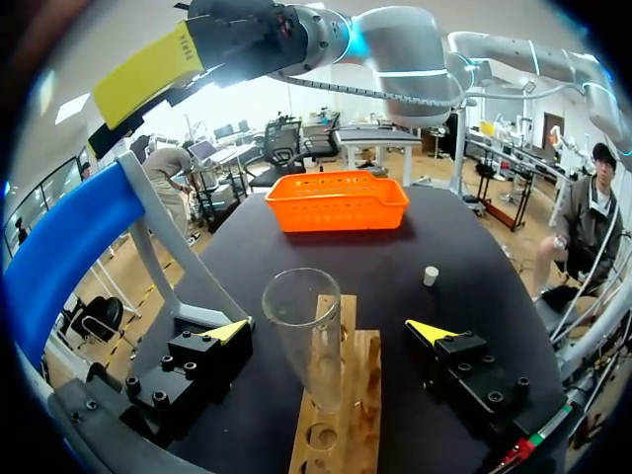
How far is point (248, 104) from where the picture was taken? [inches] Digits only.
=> 160.5
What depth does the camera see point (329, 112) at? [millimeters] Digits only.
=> 3374
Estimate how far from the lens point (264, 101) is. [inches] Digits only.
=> 159.5
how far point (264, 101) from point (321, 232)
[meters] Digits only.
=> 5.251
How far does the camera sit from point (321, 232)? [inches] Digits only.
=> 17.6
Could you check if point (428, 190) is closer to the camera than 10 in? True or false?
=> False
